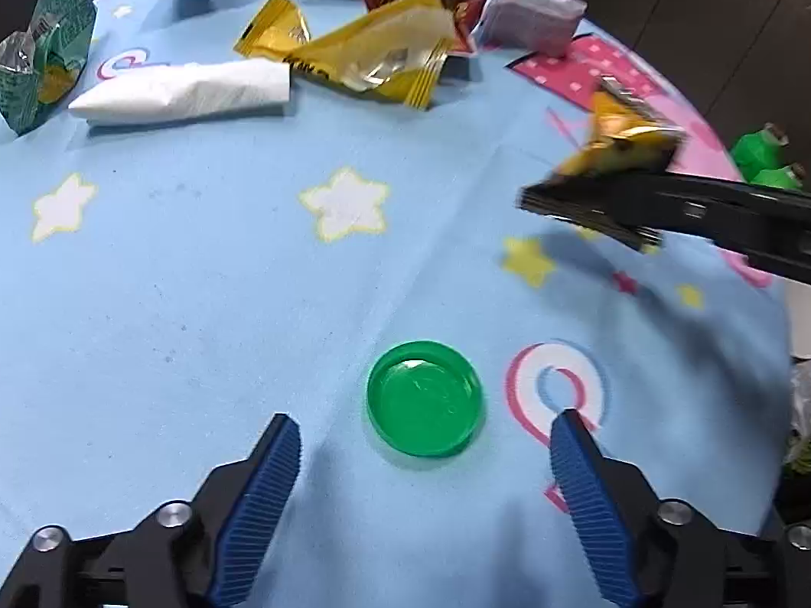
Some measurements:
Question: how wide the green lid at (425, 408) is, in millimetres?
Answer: 40 mm

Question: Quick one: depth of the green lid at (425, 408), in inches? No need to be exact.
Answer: 6 in

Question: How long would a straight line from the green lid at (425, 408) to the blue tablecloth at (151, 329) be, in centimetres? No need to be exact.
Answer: 10 cm

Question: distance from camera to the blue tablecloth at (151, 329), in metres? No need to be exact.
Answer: 0.15 m

